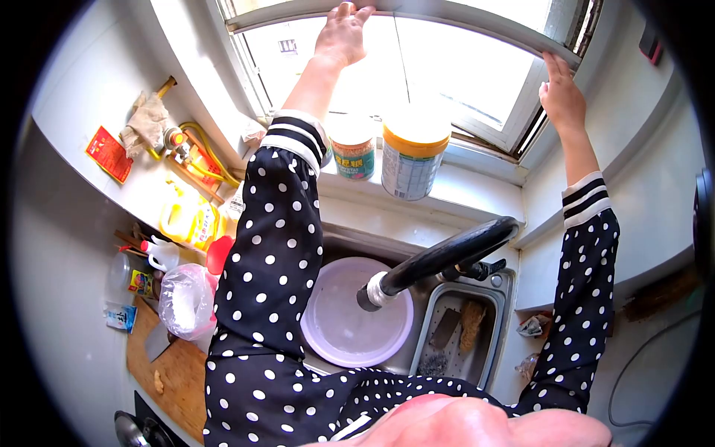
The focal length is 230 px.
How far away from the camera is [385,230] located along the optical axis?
60.1cm

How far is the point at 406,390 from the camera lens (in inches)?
11.05

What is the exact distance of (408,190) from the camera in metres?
0.482

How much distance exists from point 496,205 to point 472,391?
471 millimetres

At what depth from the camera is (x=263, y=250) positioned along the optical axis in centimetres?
18.6

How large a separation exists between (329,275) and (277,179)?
552 mm

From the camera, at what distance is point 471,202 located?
1.735 feet

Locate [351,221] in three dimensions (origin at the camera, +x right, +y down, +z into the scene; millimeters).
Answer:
(-29, -18, 612)

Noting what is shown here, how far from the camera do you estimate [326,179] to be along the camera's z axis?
1.919 feet

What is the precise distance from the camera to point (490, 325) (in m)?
0.537

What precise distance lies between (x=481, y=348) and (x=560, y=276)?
459 millimetres

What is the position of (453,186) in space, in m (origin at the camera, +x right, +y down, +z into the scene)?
(0.238, -0.106, 0.553)

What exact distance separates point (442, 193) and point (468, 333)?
399 millimetres

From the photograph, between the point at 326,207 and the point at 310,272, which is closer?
the point at 310,272

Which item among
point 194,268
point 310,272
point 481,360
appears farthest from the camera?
point 481,360

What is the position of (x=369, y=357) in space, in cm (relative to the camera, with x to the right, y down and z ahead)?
(2.2, 37.9, 59.3)

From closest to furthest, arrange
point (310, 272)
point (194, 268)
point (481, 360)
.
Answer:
point (310, 272), point (194, 268), point (481, 360)

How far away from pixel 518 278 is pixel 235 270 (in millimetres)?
655

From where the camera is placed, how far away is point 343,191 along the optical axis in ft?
1.945

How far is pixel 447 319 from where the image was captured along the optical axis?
61.3 cm

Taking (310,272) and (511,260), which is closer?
(310,272)

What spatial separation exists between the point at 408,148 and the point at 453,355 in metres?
0.592

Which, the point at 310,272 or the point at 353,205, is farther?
the point at 353,205
